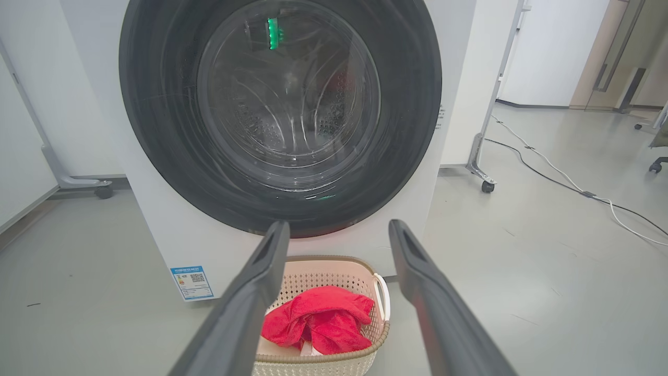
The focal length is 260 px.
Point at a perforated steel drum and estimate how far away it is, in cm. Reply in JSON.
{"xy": [292, 120], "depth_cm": 46.1}
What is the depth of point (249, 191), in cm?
44.6
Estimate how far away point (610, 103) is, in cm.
288.5
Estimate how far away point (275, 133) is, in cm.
46.9
